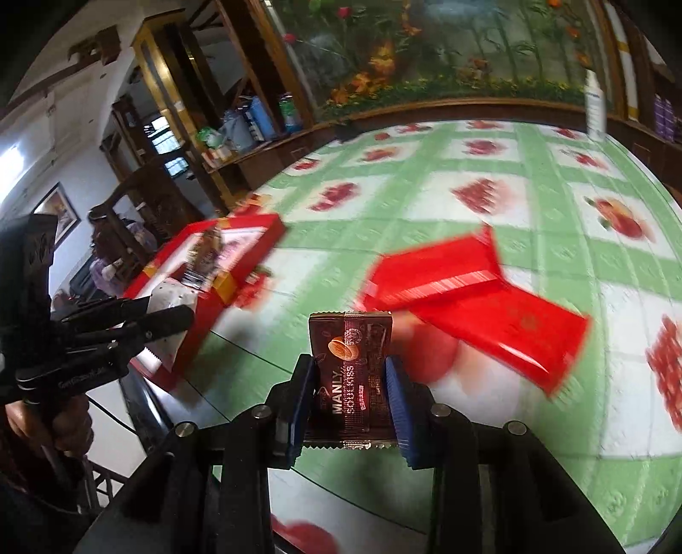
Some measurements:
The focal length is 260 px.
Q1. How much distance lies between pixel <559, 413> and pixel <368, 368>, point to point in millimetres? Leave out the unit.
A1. 116

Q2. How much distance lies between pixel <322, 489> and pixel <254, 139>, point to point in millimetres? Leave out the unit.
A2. 2047

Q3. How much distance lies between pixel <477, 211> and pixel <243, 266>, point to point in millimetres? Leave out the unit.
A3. 271

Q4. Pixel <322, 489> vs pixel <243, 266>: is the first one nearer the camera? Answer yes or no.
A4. yes

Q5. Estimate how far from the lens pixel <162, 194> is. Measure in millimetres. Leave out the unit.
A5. 665

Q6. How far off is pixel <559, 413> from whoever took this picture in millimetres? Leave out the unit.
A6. 100

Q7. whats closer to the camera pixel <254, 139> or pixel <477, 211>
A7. pixel <477, 211>

